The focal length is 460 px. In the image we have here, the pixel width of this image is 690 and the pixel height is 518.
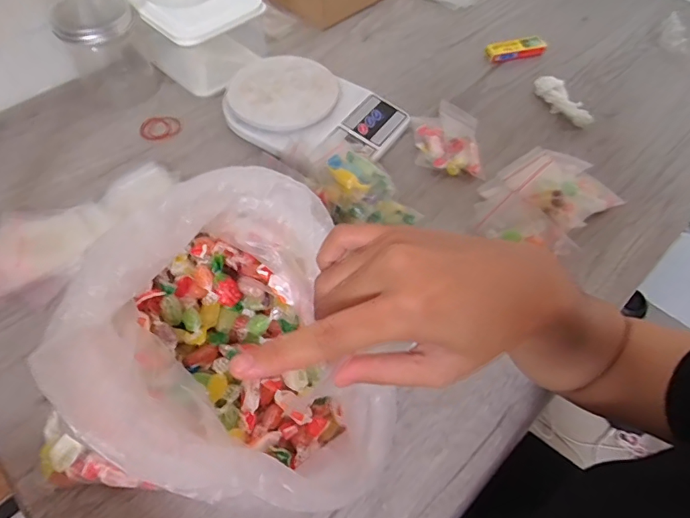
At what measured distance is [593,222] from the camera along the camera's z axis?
1.595ft

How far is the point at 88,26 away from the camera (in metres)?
0.521

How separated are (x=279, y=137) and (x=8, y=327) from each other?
1.076ft

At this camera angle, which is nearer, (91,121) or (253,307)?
(253,307)

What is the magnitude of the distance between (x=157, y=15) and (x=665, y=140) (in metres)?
0.638

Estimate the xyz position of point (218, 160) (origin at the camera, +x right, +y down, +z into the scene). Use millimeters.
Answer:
(-151, -118, 549)

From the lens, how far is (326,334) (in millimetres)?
180

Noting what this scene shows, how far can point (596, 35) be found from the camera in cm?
71.9

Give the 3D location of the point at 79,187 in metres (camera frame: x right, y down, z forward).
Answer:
(-0.296, -0.079, 0.508)

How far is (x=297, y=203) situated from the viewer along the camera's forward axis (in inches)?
13.83

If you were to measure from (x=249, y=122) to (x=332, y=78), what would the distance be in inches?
5.02

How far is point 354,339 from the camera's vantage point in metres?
0.181

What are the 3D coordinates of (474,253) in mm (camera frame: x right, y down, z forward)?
(59, -3, 211)

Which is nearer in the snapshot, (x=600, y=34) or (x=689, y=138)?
(x=689, y=138)

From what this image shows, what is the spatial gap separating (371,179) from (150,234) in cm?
23.6

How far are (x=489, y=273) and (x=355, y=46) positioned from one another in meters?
0.580

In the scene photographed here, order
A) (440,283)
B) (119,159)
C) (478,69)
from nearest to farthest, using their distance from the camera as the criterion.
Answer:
(440,283) < (119,159) < (478,69)

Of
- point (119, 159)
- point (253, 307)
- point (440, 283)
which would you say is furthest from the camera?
point (119, 159)

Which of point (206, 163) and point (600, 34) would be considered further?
point (600, 34)

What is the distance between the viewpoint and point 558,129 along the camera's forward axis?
1.919 feet

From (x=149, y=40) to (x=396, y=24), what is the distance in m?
0.360

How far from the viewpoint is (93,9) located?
0.535 m

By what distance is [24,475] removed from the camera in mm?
345
